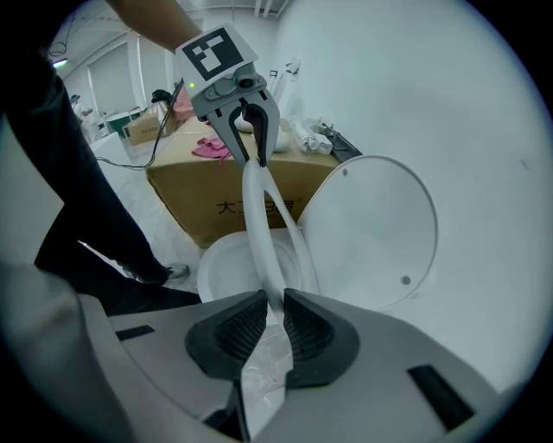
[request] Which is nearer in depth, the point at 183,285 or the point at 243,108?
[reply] the point at 243,108
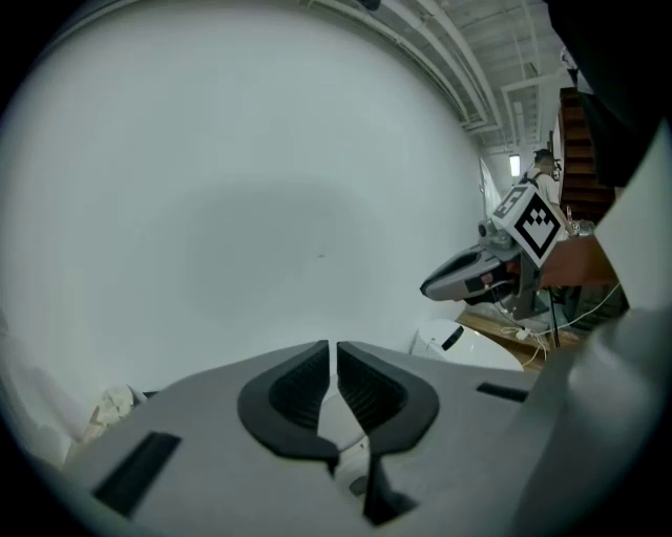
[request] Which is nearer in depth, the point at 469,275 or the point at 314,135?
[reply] the point at 469,275
